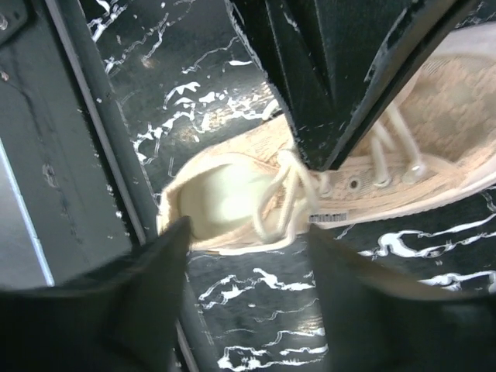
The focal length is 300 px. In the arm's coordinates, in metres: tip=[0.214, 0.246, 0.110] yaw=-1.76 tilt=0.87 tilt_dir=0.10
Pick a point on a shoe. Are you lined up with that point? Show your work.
Shoe: at (246, 191)
Going straight down, the gripper lands at: (256, 224)
Error right in the image ~ -0.020 m
Error up in the image ~ 0.014 m
Image right, in the arm's axes = (cos(yaw), sin(yaw)) = (cos(-1.76), sin(-1.76)) = (-0.188, -0.982)
Image up, in the arm's axes = (-sin(yaw), cos(yaw)) = (0.982, -0.188)
Move = error right * image right + error up * image up = -0.020 * (-0.188, -0.982) + 0.014 * (0.982, -0.188) = (0.018, 0.017) m
Target = tip + move = (0.214, 0.246) + (0.018, 0.017) = (0.232, 0.263) m
Length of the move = sqrt(0.018**2 + 0.017**2) = 0.025 m
Lined up (within 0.02 m)? 0.025 >= 0.02, so no
